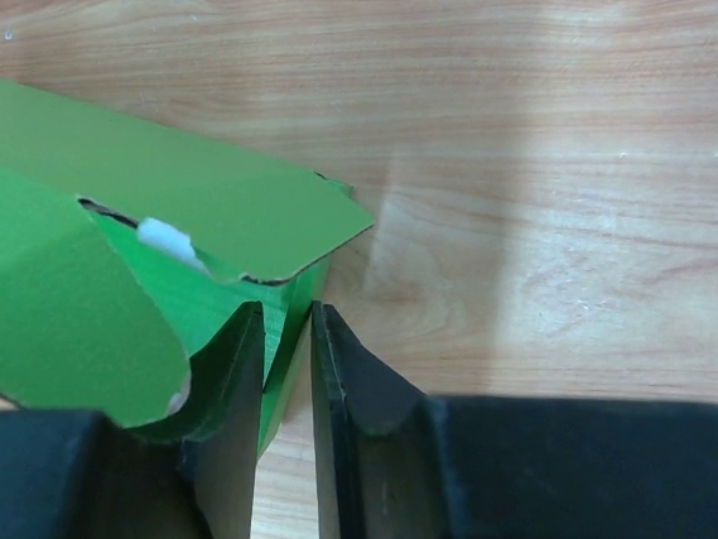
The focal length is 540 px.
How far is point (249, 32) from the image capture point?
15.4 centimetres

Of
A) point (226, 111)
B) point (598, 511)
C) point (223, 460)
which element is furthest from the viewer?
point (226, 111)

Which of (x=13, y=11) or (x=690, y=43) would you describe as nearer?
(x=690, y=43)

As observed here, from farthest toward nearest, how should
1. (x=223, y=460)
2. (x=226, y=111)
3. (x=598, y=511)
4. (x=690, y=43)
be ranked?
(x=226, y=111)
(x=690, y=43)
(x=223, y=460)
(x=598, y=511)

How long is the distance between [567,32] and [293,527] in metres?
0.162

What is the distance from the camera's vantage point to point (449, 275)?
6.00 inches

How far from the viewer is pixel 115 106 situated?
167mm

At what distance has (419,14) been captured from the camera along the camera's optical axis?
144 mm

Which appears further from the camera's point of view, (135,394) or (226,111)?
(226,111)

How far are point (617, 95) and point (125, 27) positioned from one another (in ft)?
0.469

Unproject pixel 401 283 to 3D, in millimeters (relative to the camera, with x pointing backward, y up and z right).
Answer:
(-156, -4, 11)

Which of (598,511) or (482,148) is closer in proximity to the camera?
(598,511)

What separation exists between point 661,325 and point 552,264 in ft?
0.095

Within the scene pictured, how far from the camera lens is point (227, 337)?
0.114m

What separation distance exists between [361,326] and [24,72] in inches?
5.72

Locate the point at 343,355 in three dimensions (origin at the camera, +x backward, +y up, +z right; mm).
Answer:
(-105, -16, -3)

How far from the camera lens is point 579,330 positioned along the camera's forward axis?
0.148 meters

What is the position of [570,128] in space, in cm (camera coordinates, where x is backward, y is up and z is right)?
(-14.1, 3.5, 5.2)

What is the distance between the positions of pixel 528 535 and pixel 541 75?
131mm

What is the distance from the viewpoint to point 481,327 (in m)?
0.153

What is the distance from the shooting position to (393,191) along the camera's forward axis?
15.2 centimetres

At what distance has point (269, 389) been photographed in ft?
0.510

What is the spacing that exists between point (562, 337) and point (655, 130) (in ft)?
0.180
